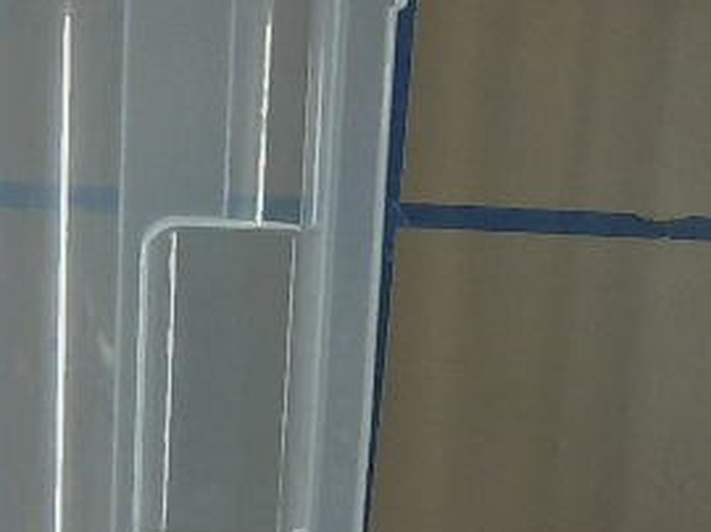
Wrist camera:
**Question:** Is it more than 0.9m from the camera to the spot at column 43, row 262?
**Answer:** no

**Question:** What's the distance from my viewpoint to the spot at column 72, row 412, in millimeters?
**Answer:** About 490mm from the camera.

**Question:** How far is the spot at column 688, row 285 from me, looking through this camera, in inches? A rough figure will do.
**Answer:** 20in from the camera.

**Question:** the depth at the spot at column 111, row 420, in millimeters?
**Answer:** Roughly 493mm from the viewpoint.

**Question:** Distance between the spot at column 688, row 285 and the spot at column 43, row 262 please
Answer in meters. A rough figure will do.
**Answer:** roughly 0.26m

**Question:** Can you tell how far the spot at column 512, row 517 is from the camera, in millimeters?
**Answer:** Roughly 528mm.

